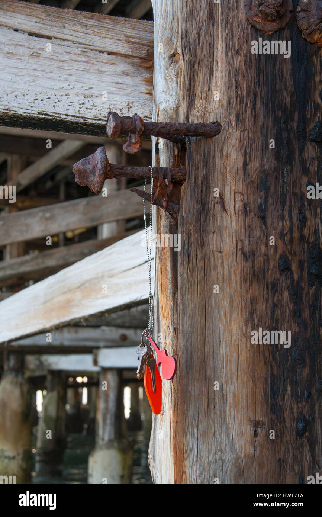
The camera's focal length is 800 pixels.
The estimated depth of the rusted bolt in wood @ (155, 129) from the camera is 117.6 centimeters.
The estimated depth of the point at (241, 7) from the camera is 120.9 centimeters.
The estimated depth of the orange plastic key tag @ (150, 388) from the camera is 122.8 centimeters.
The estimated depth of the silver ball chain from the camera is 130.4 centimeters.
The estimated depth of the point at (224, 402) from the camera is 118.3 centimeters.
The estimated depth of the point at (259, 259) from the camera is 118.2 centimeters.
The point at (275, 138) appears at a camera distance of 119.3 centimeters.
